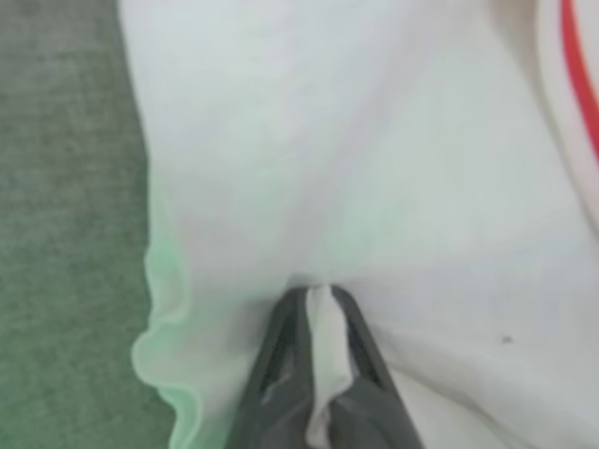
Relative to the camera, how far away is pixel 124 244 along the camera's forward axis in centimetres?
8.2

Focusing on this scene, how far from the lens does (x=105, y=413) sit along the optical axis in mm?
85

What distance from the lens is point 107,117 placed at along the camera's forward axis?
0.076 metres

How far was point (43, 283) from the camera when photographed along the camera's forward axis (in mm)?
77

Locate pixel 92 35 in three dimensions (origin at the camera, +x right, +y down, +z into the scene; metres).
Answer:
(-0.027, -0.025, 0.073)

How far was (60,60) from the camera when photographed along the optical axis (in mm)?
72

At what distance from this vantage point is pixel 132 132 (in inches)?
3.07

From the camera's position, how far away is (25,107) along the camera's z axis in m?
0.072

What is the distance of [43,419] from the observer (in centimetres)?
8.0

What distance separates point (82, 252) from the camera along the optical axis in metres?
0.079

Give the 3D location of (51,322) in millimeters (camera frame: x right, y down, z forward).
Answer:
(-35, 14, 79)
